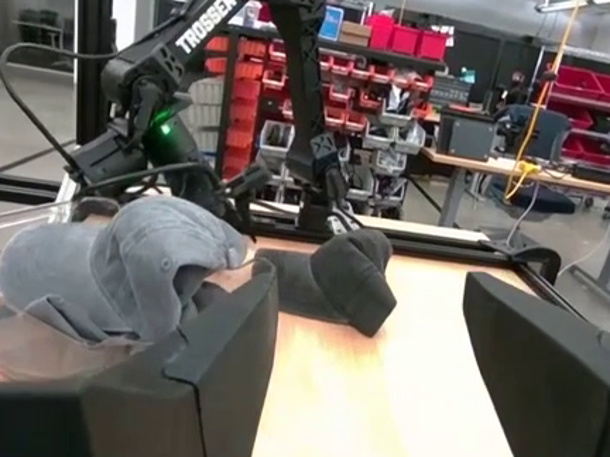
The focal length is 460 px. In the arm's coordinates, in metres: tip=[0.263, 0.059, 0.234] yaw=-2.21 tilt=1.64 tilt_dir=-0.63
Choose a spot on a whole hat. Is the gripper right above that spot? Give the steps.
Whole hat: pixel (339, 281)
Where the gripper would land: below the image
Error right in the image ≈ 0.030 m
Error up in the image ≈ 0.391 m
Image right, in the arm's axes = (cos(yaw), sin(yaw)) = (cos(-2.21), sin(-2.21)) = (-0.597, -0.803)
Image up, in the arm's axes = (-sin(yaw), cos(yaw)) = (0.803, -0.597)
Move = error right * image right + error up * image up = 0.030 * (-0.597, -0.803) + 0.391 * (0.803, -0.597) = (0.296, -0.258) m
Goal = tip + move = (0.263, 0.059) + (0.296, -0.258) = (0.559, -0.199) m
Length of the move = sqrt(0.296^2 + (-0.258)^2) = 0.393 m
Lined up (within 0.02 m)? 0.393 >= 0.02, so no
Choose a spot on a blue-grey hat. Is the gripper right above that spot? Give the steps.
Blue-grey hat: pixel (112, 274)
Where the gripper would land: below the image
Error right in the image ≈ -0.158 m
Error up in the image ≈ 0.214 m
Image right, in the arm's axes = (cos(yaw), sin(yaw)) = (cos(-2.21), sin(-2.21)) = (-0.597, -0.803)
Image up, in the arm's axes = (-sin(yaw), cos(yaw)) = (0.803, -0.597)
Move = error right * image right + error up * image up = -0.158 * (-0.597, -0.803) + 0.214 * (0.803, -0.597) = (0.266, -0.001) m
Goal = tip + move = (0.263, 0.059) + (0.266, -0.001) = (0.529, 0.058) m
Length of the move = sqrt(0.266^2 + (-0.001)^2) = 0.266 m
Lined up (within 0.02 m)? 0.266 >= 0.02, so no
